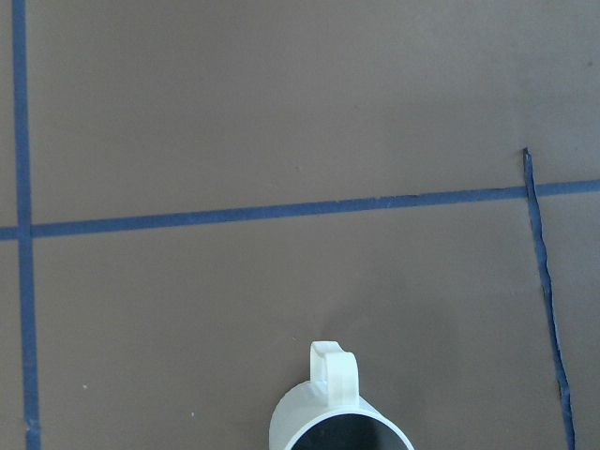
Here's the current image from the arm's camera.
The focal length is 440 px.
[request] the spot at pixel column 502, row 270 further than 80 cm from cam
Yes or no?
[reply] No
[request] How far off is the spot at pixel column 398, row 330 from whoever took this picture?
[reply] 33.9 cm
[request] The spot at pixel column 123, row 311 from the spot at pixel column 127, row 63, distance?
[reply] 19.3 cm
